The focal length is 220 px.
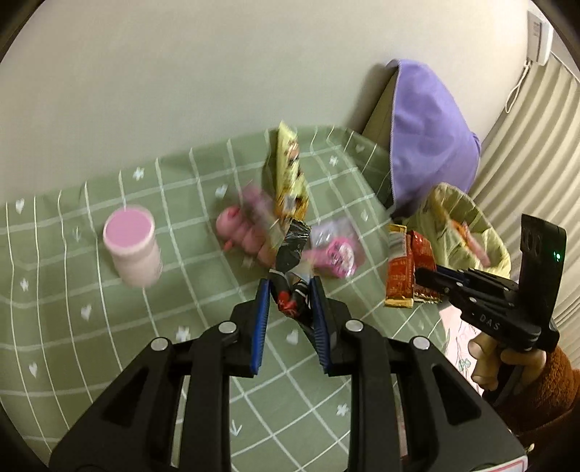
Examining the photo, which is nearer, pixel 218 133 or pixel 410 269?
pixel 410 269

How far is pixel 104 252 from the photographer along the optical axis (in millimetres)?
186

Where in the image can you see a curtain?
(526, 153)

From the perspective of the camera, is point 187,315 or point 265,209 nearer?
point 187,315

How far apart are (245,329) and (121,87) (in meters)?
0.237

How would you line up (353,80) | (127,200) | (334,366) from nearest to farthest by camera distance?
(334,366) < (127,200) < (353,80)

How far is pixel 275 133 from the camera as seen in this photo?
262 millimetres

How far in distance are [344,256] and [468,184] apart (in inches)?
36.23

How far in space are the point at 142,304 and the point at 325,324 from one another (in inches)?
7.43

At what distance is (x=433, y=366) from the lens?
50 mm

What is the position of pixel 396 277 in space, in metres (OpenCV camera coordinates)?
(0.102, 0.043, 0.186)

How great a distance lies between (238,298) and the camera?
0.730ft

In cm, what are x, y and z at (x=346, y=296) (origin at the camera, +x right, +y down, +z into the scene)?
(7.7, 8.3, 27.3)

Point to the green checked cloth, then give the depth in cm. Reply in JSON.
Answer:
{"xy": [174, 203], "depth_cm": 23.9}

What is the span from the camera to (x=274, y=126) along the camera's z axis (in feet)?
0.946

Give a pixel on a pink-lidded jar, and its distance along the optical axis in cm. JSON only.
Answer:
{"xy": [132, 247], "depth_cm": 14.9}

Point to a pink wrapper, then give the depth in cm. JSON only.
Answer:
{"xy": [337, 254], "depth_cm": 28.2}

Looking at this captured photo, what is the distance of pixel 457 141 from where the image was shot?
0.362m

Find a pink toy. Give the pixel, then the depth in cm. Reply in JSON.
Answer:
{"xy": [243, 232], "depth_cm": 24.8}

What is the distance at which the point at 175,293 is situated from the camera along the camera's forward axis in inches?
7.84

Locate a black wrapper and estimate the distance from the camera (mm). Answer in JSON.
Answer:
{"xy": [292, 254], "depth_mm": 140}

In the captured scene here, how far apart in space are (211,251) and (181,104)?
0.171 metres

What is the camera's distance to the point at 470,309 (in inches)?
4.87
